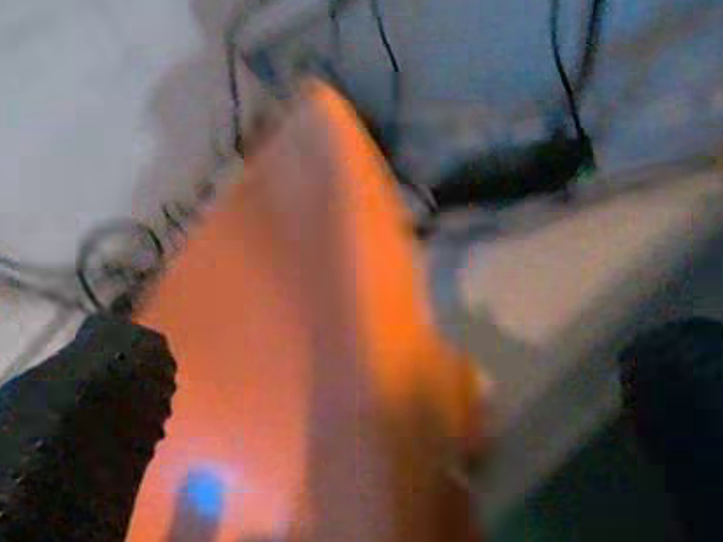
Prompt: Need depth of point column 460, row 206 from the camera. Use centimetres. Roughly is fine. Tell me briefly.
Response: The camera sees point column 460, row 206 at a depth of 59cm.

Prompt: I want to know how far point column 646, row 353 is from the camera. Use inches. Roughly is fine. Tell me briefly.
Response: In this image, the depth of point column 646, row 353 is roughly 4in.

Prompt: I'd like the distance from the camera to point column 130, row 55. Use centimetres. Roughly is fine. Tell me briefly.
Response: The camera sees point column 130, row 55 at a depth of 82cm.

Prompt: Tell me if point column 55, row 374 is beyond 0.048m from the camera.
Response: Yes.

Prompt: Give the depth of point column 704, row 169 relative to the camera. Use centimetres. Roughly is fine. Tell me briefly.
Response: The z-distance from the camera to point column 704, row 169 is 45cm.

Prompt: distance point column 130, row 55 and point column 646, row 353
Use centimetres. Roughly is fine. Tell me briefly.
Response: Taking depth into account, point column 130, row 55 and point column 646, row 353 are 83cm apart.

